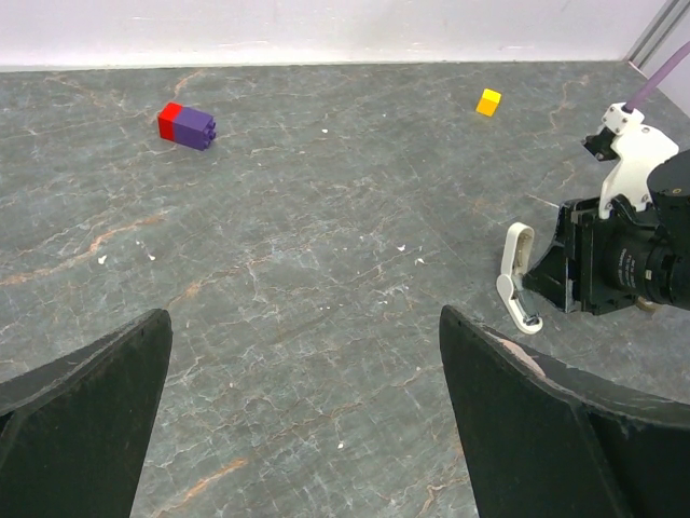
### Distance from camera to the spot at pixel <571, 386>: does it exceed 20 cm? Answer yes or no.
No.

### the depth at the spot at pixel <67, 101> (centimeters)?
55.8 cm.

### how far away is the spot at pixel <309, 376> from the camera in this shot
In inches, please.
16.5 in.

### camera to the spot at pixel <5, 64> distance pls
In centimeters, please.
58.0 cm.

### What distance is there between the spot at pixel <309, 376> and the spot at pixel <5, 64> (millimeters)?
577 mm.

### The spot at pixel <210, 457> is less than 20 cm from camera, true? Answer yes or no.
No.

